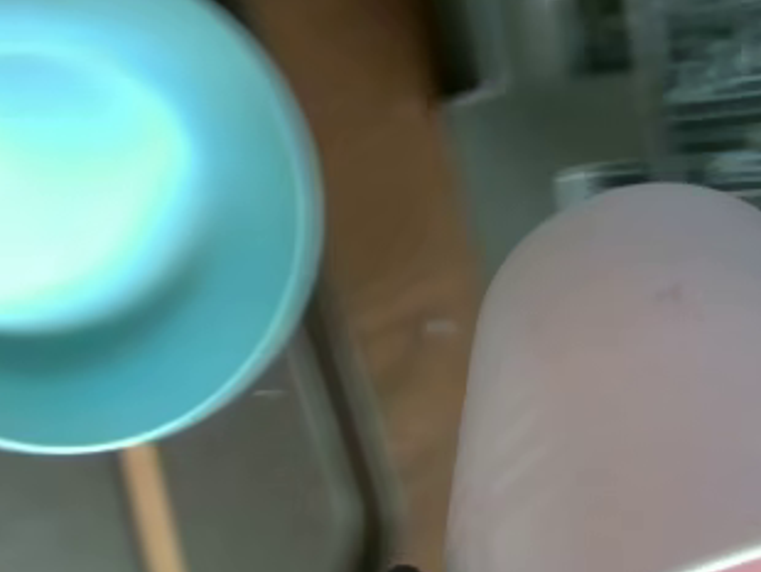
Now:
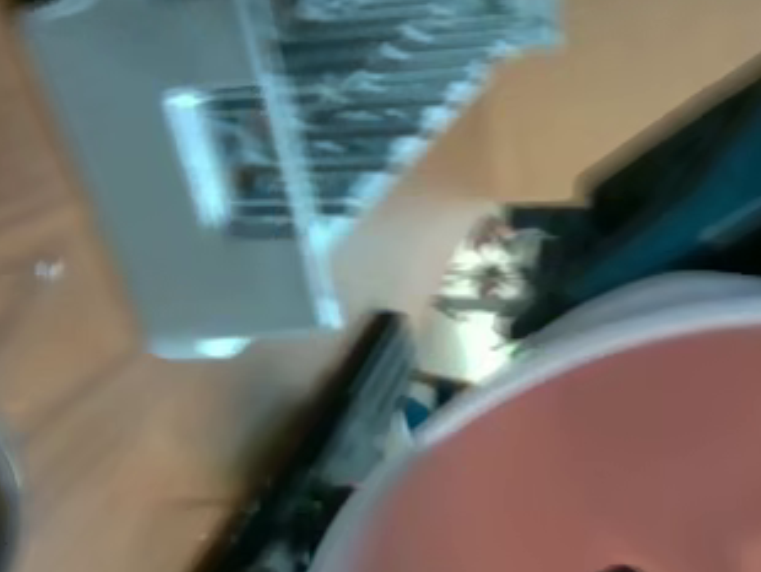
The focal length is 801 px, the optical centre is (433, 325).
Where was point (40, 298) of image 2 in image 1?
[427, 352]
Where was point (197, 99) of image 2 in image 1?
[588, 174]
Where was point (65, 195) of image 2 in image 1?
[458, 259]
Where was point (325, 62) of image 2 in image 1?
[698, 138]
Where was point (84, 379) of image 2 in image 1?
[456, 428]
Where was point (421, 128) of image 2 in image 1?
out of view
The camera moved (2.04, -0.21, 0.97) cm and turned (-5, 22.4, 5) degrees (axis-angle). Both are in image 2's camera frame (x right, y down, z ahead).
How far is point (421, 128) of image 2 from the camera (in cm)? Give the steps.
Same point in image 1: out of view, so can't triangulate
Depth ≈ 45.1 cm
